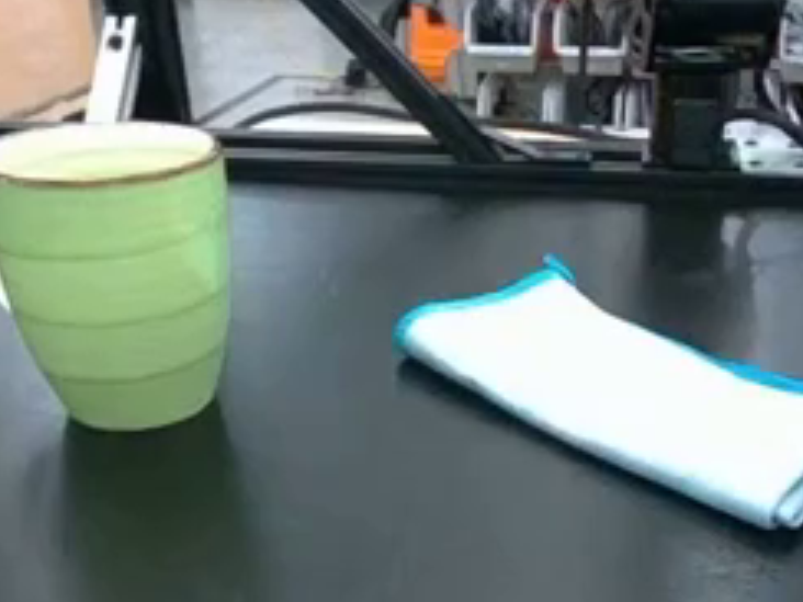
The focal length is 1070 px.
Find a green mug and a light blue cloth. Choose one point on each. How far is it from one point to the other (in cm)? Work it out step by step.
Green mug: pixel (93, 199), depth ≈ 37.5 cm
Light blue cloth: pixel (758, 442), depth ≈ 41.6 cm
Offset in the image plane ≈ 25.7 cm
Depth offset = 41.6 - 37.5 = 4.1 cm
Straight-line distance = sqrt(offset in the image plane^2 + depth offset^2) = sqrt(25.7^2 + 4.1^2) = 26.0 cm
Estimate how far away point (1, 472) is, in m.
0.42
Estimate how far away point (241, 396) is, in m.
0.48
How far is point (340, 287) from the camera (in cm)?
59.4
